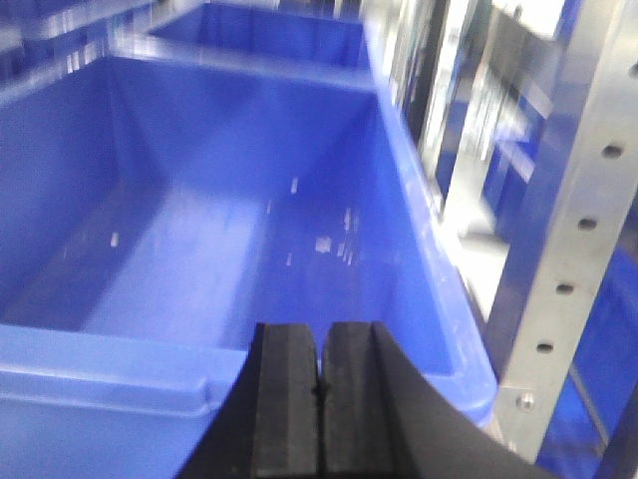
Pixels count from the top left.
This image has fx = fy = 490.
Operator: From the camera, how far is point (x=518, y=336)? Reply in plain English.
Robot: From the lens, point (x=518, y=336) is about 14.4 inches away.
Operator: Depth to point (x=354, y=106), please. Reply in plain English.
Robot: Point (x=354, y=106) appears at a camera distance of 23.2 inches.
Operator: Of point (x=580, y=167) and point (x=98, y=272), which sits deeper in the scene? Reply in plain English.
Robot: When point (x=580, y=167) and point (x=98, y=272) are compared by camera distance, the farther is point (x=98, y=272).
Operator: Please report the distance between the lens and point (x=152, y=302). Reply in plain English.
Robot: In camera coordinates, point (x=152, y=302) has a depth of 18.2 inches.
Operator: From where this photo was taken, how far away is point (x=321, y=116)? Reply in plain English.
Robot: In this image, the depth of point (x=321, y=116) is roughly 23.5 inches.
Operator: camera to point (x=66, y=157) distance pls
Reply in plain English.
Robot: In camera coordinates, point (x=66, y=157) has a depth of 19.7 inches.
